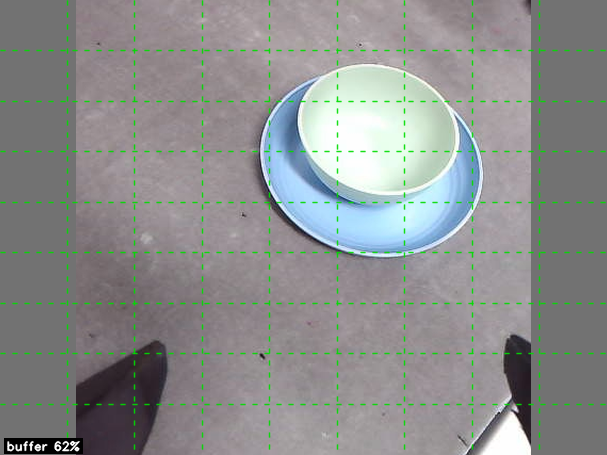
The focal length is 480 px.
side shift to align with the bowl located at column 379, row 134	Right: 39 mm.
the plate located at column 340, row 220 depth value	422 mm.
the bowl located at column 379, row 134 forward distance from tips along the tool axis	366 mm.
